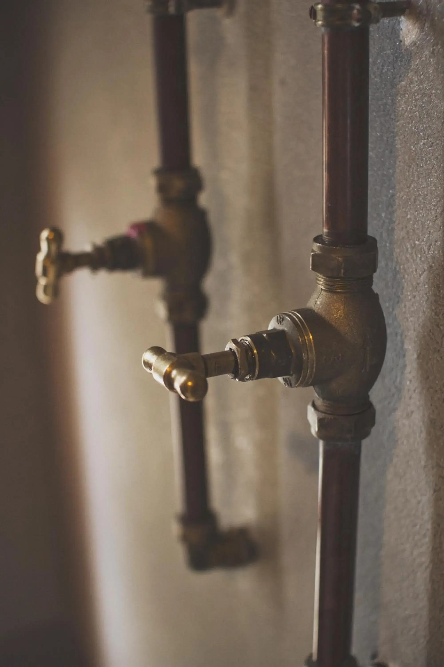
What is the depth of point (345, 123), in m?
0.49
